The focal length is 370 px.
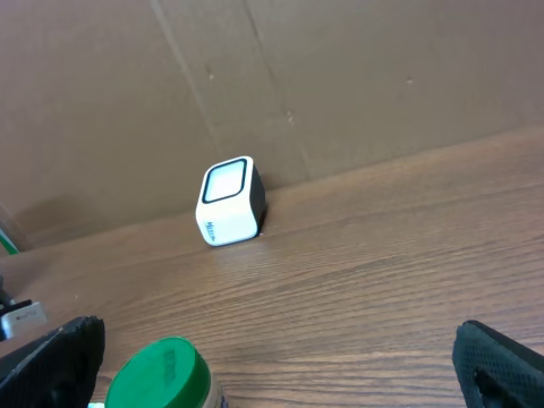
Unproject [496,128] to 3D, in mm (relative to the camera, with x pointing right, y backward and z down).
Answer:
(334, -534, -112)

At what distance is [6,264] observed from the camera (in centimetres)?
89.8

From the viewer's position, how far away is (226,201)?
53.4 centimetres

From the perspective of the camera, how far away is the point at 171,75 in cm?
61.9

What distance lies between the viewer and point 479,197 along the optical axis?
419 millimetres

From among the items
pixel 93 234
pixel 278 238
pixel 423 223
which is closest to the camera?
pixel 423 223

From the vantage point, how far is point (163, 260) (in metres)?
0.592

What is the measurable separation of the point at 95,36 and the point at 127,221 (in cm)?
37.7

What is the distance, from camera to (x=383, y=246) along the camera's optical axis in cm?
41.0

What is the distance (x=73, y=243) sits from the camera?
2.766 feet

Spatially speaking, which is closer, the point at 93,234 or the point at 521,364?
the point at 521,364

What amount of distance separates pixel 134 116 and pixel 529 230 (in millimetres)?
629

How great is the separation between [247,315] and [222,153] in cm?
35.3

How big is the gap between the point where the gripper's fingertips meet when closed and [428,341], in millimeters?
238

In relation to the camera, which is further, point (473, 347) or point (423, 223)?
point (423, 223)

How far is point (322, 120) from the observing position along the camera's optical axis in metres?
0.594

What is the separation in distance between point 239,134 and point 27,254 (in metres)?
0.649

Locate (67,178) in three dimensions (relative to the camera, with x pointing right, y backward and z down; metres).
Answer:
(-0.440, -0.798, -0.055)

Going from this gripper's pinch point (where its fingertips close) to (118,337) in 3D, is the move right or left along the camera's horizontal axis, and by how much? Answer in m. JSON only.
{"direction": "left", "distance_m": 0.190}

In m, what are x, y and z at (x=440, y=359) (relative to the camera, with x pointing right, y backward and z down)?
(0.125, -0.269, 0.116)

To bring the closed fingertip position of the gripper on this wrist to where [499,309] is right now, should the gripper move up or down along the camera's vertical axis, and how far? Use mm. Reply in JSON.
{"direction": "down", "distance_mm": 49}

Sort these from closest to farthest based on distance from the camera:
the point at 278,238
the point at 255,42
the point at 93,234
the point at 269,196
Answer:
the point at 278,238, the point at 255,42, the point at 269,196, the point at 93,234

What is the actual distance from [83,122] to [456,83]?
0.659 m

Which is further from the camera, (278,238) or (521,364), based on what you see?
(278,238)

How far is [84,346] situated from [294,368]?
257 millimetres

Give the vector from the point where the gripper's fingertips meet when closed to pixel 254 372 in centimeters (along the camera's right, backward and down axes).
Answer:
(-1.7, -23.1, 11.5)

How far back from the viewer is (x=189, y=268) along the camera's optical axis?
537 mm
